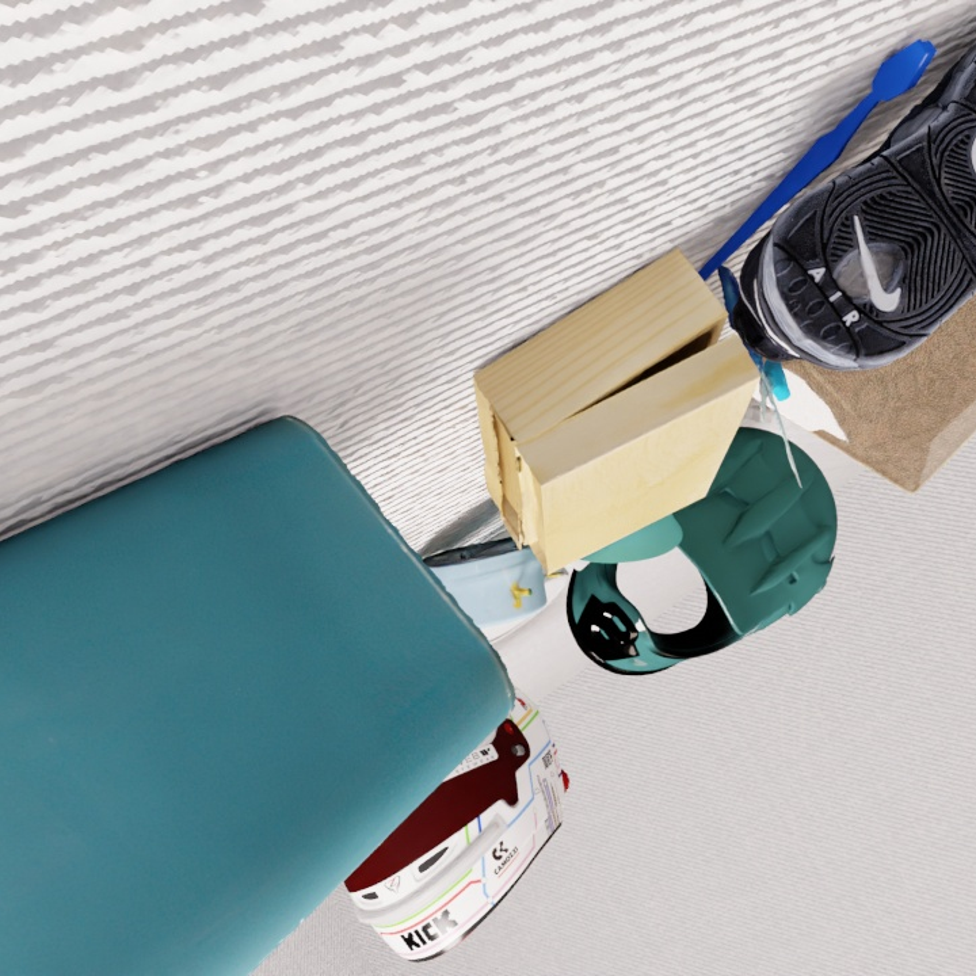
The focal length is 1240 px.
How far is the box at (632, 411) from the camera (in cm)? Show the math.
Edge pixels: (489, 493), (739, 341)
Real span ≈ 16.6 cm
Span in pixels = √((739 − 489)² + (493 − 341)²) = 293 px
Distance = focal length × real span / span in pixels = 1240 × 16.6 / 293 = 70.3 cm
